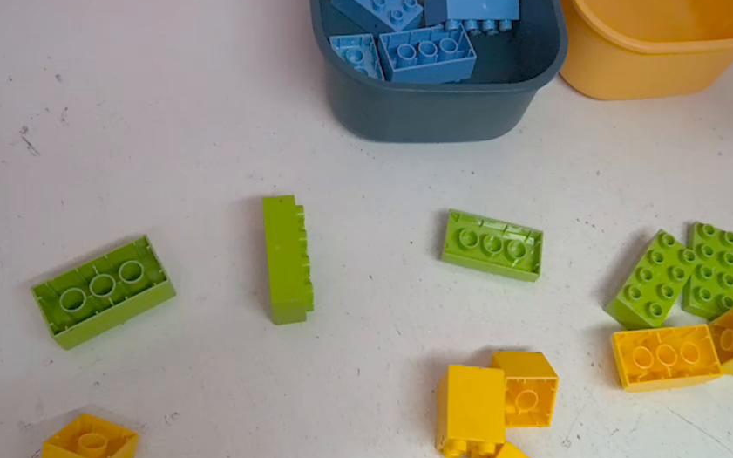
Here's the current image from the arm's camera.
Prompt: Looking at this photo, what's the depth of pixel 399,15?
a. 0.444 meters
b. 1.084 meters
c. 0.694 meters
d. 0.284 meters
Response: a.

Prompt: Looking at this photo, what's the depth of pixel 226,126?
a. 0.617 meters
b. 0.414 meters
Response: b.

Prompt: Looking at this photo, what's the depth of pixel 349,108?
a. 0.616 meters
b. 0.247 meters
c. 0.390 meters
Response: c.

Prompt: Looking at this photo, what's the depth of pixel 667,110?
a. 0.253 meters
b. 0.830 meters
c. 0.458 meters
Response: c.

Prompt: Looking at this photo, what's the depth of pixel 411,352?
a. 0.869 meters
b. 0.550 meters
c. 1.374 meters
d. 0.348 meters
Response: d.

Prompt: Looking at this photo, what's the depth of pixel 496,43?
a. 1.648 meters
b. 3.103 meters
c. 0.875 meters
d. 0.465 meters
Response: d.

